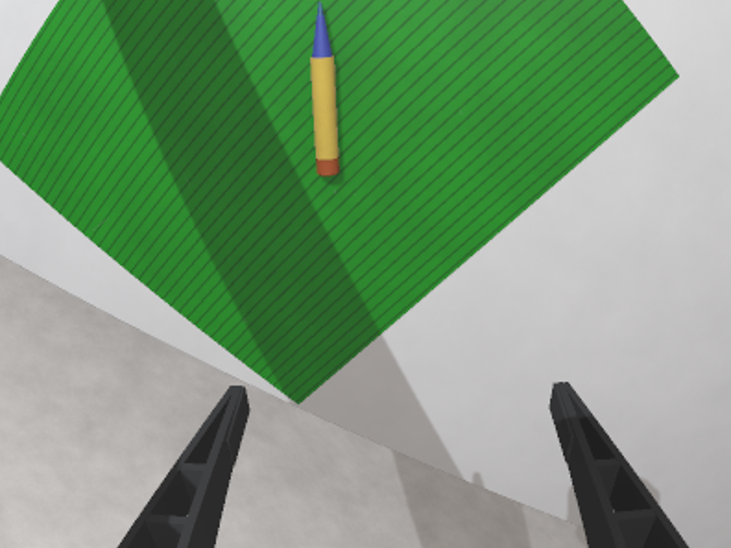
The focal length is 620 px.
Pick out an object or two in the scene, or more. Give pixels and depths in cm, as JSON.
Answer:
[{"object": "marker", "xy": [323, 100], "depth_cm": 37.7}]

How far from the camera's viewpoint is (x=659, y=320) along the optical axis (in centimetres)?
45.5

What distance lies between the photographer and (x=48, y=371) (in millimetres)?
719

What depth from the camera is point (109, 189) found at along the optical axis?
1.389 ft

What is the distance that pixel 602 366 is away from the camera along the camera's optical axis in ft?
1.56

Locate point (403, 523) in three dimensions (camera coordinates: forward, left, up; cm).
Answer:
(83.6, -5.3, -35.9)

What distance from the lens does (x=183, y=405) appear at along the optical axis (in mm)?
808

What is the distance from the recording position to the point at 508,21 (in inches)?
14.30

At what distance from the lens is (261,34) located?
0.37 m

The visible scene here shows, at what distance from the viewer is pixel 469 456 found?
0.52 metres

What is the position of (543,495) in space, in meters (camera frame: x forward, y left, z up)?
(0.545, -0.170, -0.211)
